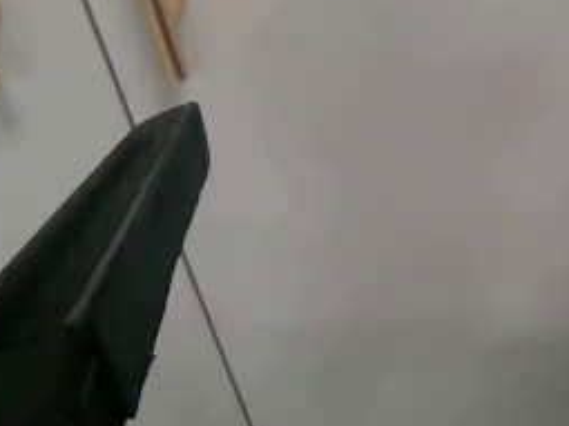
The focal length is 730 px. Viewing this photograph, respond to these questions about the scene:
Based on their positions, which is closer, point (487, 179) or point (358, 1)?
point (358, 1)

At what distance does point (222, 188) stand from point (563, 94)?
17.9cm

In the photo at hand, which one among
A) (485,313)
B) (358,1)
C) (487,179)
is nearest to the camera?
(358,1)

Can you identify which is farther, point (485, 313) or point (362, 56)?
point (485, 313)

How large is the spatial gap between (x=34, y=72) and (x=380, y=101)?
0.15m

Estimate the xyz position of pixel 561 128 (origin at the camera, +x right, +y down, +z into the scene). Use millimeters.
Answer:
(136, -41, 336)

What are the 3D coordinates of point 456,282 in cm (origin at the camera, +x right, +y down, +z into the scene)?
(10.5, 4.2, 43.2)

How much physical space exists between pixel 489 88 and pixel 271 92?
0.10 meters

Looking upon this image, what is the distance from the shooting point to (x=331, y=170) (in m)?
0.37

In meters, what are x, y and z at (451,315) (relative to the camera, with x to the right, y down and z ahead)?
(0.109, 0.067, 0.460)

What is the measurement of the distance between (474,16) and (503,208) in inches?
4.97

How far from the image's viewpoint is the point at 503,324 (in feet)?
1.52

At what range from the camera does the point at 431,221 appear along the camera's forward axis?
1.293 ft

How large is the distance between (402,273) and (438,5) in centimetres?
18.4

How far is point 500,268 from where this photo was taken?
0.42 metres

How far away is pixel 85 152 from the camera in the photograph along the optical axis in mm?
375

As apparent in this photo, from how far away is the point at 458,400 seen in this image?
0.54 meters

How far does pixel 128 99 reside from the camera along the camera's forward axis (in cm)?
34.7

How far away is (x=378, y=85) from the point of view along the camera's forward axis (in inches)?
12.91

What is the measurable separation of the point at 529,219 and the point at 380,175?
0.09 m

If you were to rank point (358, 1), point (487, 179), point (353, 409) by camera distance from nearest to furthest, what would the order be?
point (358, 1) → point (487, 179) → point (353, 409)

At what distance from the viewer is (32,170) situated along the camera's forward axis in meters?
0.39
